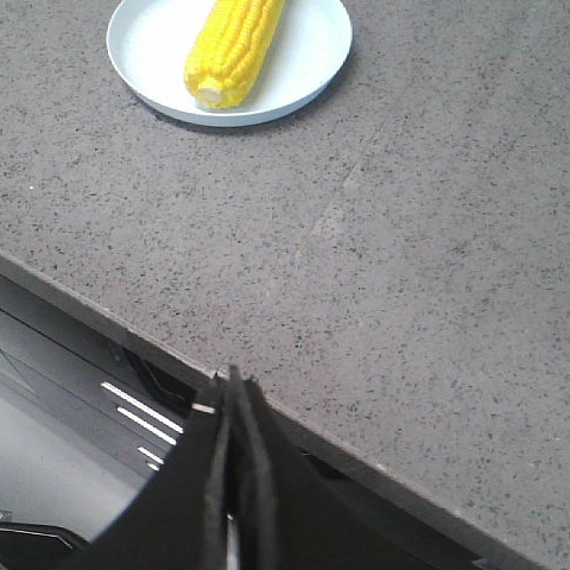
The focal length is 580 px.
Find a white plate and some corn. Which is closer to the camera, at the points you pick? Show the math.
White plate: pixel (151, 35), depth ≈ 46.8 cm
Corn: pixel (222, 64), depth ≈ 38.6 cm
Comparison: 38.6 < 46.8
Closer: corn
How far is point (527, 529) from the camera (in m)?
0.275
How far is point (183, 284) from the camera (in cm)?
35.0
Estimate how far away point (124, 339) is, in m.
0.350
